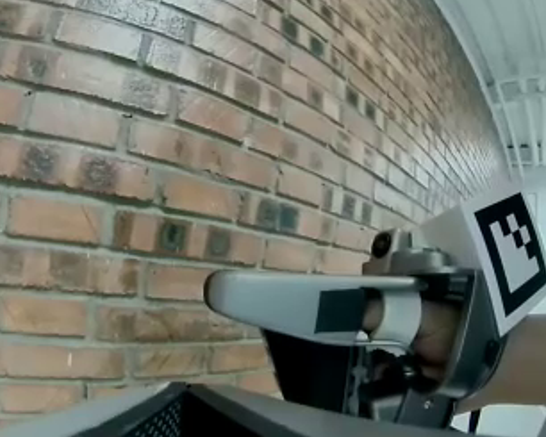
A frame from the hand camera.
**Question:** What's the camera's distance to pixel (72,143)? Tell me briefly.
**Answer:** From the viewpoint of this photo, pixel (72,143) is 249 millimetres away.

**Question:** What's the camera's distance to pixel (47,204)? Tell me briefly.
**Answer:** From the viewpoint of this photo, pixel (47,204) is 230 millimetres away.

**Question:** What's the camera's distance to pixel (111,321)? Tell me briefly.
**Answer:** From the viewpoint of this photo, pixel (111,321) is 276 millimetres away.

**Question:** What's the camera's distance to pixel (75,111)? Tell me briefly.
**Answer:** From the viewpoint of this photo, pixel (75,111) is 251 millimetres away.

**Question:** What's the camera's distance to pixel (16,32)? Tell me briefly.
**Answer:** From the viewpoint of this photo, pixel (16,32) is 197 millimetres away.

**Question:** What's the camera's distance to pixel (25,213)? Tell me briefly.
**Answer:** From the viewpoint of this photo, pixel (25,213) is 213 millimetres away.

